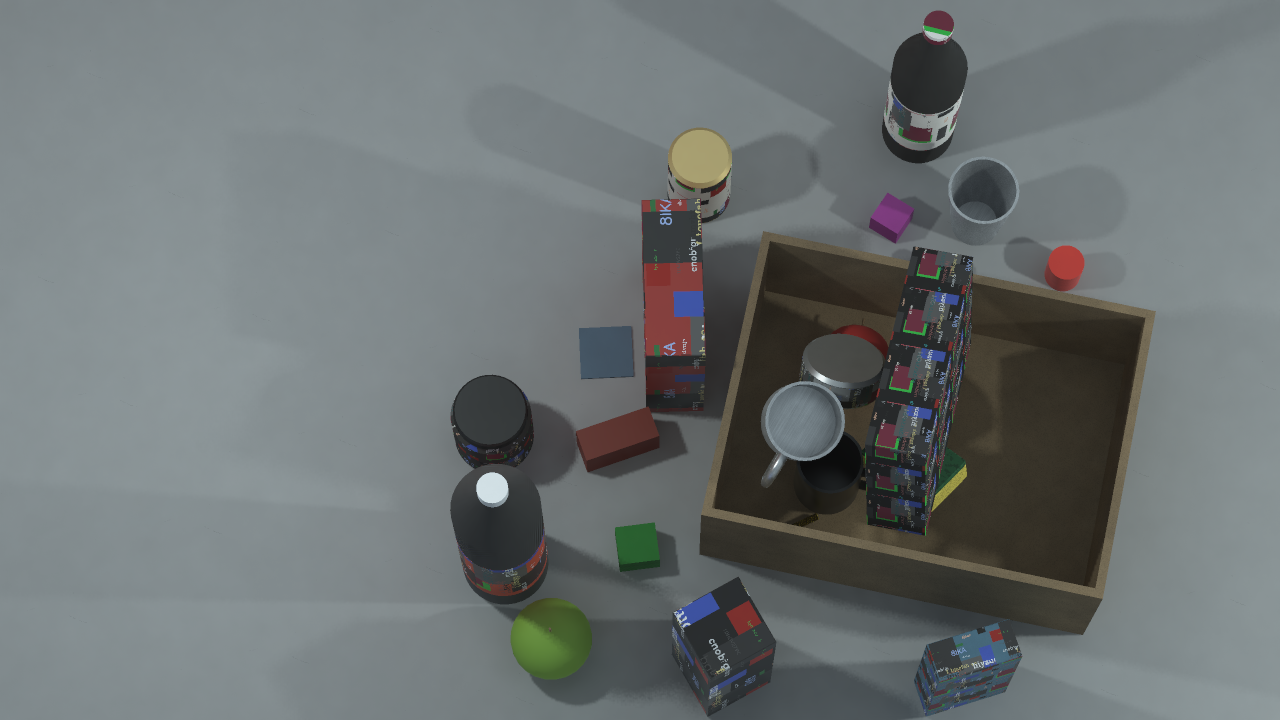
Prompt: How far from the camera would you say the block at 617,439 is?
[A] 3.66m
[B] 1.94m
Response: A

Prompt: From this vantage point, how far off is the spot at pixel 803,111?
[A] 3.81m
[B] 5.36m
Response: A

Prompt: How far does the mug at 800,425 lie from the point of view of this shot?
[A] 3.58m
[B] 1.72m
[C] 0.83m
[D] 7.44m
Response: A

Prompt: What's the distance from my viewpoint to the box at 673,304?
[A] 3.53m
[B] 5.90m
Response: A

